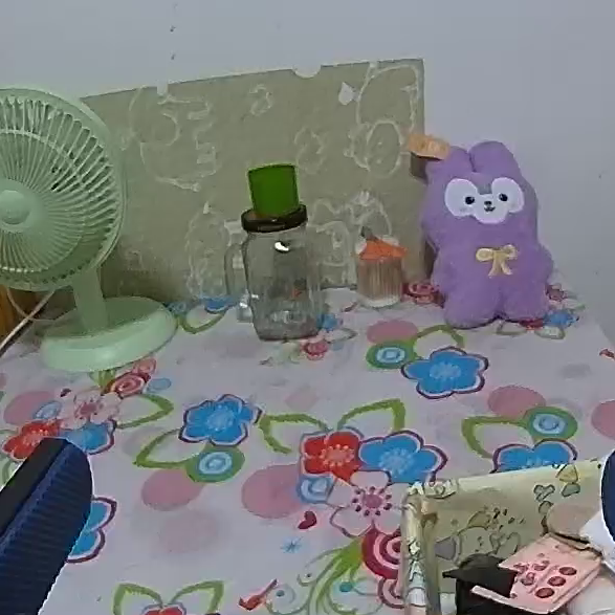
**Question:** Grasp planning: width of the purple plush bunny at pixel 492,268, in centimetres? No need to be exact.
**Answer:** 12 centimetres.

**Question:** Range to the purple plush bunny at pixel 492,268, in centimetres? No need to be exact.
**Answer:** 68 centimetres.

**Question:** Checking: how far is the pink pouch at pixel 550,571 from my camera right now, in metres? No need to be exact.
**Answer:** 0.27 metres.

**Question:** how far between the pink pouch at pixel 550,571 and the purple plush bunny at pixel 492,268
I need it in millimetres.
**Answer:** 444 millimetres.

